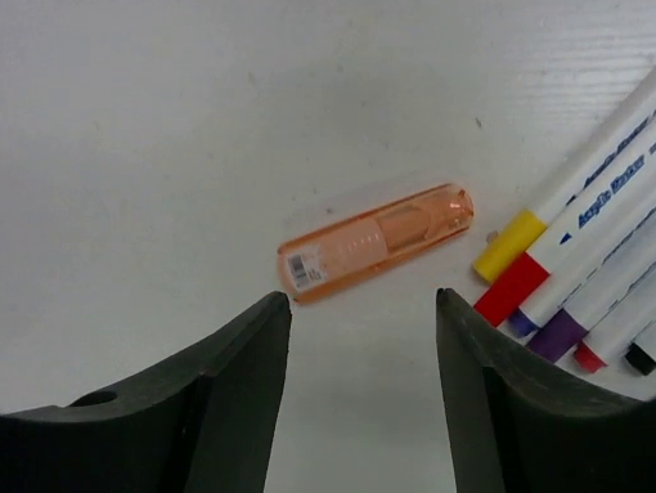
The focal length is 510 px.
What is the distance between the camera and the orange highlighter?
I'd estimate 21.0 cm.
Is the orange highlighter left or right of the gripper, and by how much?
Just about 1.0 cm to the left.
